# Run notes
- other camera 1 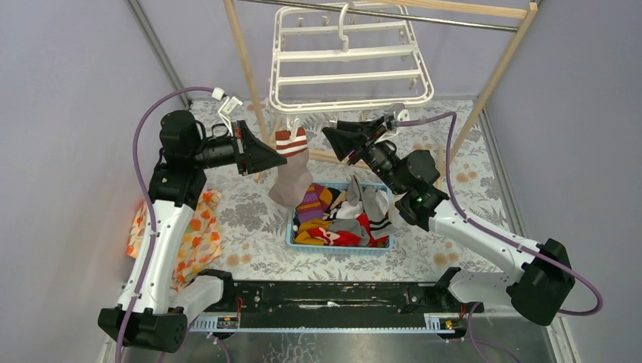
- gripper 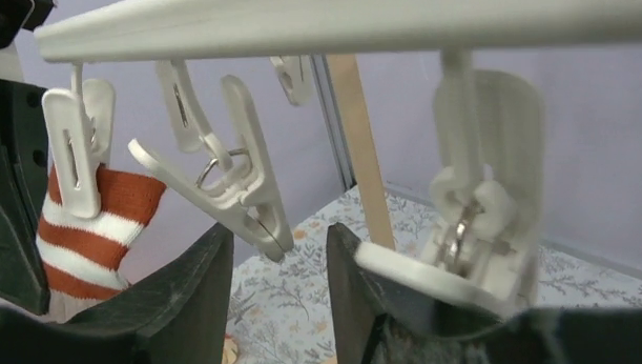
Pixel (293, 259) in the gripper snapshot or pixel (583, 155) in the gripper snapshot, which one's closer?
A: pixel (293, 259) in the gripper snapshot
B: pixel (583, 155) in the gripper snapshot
B
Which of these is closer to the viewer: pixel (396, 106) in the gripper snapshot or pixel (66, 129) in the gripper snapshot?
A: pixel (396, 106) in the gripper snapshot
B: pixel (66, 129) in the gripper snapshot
B
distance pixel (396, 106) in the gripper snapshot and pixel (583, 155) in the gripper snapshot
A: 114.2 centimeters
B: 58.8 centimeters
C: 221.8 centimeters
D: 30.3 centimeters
D
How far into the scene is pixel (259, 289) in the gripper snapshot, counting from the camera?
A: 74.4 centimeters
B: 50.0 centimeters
A
